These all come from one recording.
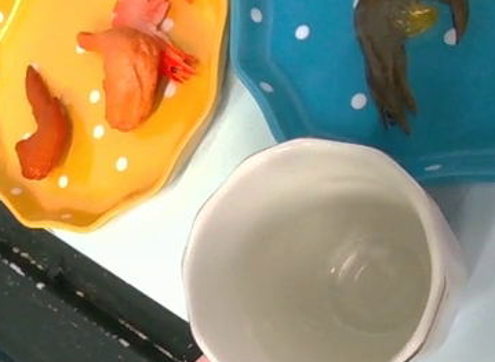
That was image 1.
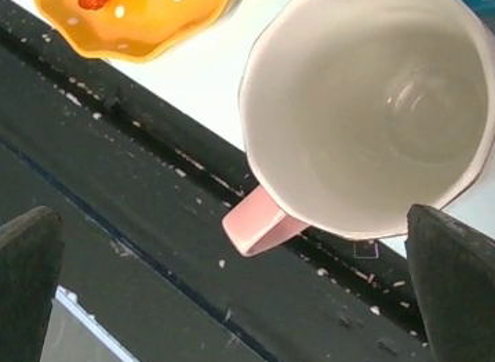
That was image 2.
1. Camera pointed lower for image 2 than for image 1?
yes
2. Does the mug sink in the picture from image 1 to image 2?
no
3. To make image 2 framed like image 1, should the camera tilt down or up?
up
